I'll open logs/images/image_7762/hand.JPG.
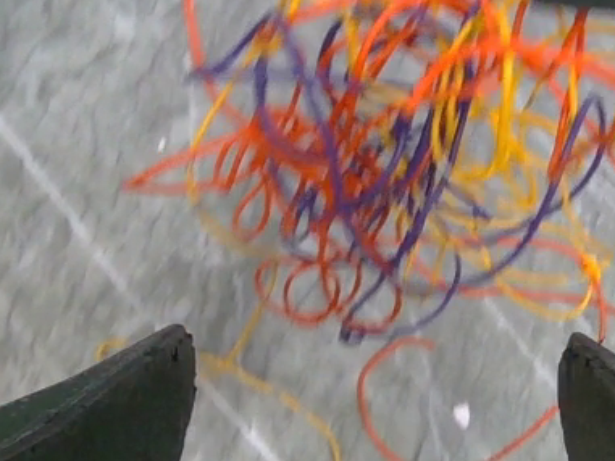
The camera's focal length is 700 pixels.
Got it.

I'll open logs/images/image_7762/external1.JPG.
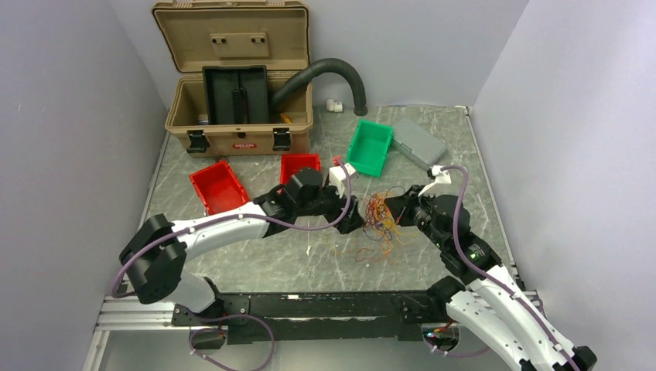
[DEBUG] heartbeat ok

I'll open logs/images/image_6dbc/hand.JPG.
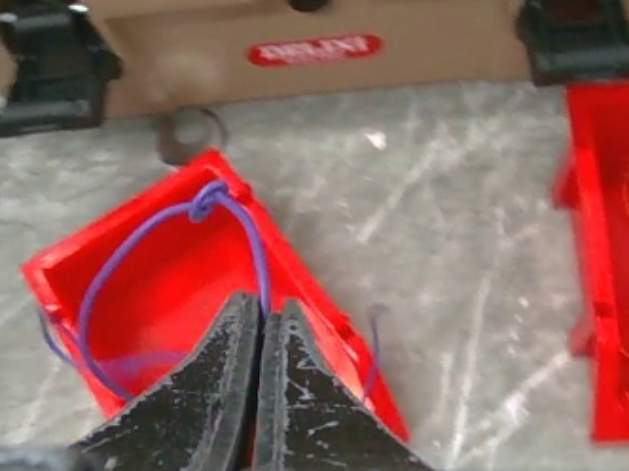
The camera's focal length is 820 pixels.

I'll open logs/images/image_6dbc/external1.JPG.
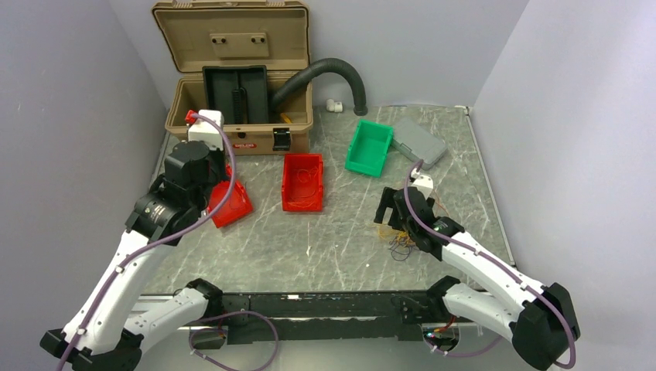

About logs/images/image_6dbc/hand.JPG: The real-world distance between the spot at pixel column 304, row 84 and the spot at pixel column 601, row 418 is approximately 10.2 inches.
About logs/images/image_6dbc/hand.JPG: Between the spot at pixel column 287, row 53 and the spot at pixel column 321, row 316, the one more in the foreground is the spot at pixel column 321, row 316.
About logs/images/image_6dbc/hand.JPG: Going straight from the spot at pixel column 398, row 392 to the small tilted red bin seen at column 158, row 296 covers 6.0 inches.
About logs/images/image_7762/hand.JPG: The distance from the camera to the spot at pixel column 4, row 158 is 12.0 inches.
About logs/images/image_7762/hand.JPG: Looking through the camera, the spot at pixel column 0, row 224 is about 11.6 inches away.
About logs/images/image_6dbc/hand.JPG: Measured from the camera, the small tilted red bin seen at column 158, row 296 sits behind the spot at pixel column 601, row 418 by 3.3 inches.
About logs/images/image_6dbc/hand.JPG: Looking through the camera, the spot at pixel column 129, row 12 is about 15.1 inches away.
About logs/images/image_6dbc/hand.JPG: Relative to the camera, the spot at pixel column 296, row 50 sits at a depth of 18.4 inches.
